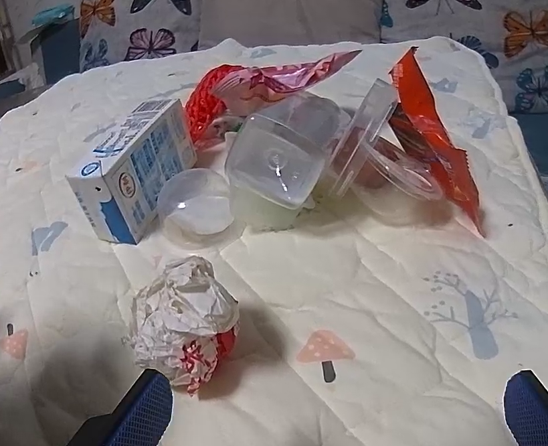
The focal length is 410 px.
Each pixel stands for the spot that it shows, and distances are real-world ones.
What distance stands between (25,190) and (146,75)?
307 millimetres

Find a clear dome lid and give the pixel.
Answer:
(195,207)

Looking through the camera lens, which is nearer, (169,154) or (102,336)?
(102,336)

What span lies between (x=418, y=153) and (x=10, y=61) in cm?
220.8

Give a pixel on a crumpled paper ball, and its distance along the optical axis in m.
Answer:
(184, 313), 0.172 m

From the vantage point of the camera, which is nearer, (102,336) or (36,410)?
(36,410)

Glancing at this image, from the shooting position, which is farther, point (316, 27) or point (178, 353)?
point (316, 27)

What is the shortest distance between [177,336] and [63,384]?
100 mm

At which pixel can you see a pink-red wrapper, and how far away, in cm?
(261, 83), 29.9 cm

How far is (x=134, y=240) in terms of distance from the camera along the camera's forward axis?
28.9 cm

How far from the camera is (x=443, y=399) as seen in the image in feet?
0.555

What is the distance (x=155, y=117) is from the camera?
300 millimetres

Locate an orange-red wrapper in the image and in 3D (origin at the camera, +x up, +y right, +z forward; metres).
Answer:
(432, 139), at (0.048, 0.087, 0.216)

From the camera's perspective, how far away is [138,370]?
0.682ft

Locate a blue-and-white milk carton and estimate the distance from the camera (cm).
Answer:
(136,170), 28.2 cm

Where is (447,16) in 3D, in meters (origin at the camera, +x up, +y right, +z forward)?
(0.608, 0.470, 1.006)

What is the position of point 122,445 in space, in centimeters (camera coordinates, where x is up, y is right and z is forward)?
(-4.9, -3.6, 7.9)

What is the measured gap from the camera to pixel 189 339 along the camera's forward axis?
171mm

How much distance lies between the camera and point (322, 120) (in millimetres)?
251

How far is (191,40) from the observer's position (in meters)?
1.272

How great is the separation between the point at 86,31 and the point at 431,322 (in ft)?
5.100

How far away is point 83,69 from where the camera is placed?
1.381m
